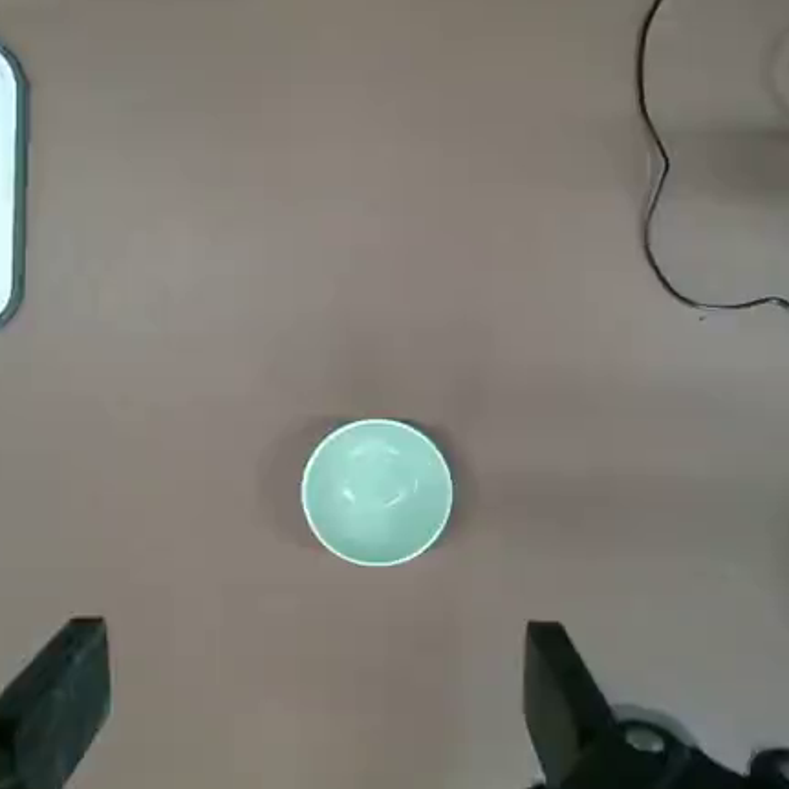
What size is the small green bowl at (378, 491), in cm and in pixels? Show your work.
True size: about 12.8 cm
Edges: (301, 493), (453, 493)
Apparent size = 453 - 301 = 152 px
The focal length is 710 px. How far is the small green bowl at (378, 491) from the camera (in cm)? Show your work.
Distance = focal length * true size / apparent size = 710 * 12.8 / 152 = 59.8 cm
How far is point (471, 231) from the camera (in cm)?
60.2
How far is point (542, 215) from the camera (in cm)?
59.9
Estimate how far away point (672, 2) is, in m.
0.580
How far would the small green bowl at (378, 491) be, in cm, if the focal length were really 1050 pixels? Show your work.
Distance = focal length * true size / apparent size = 1050 * 12.8 / 152 = 88.4 cm
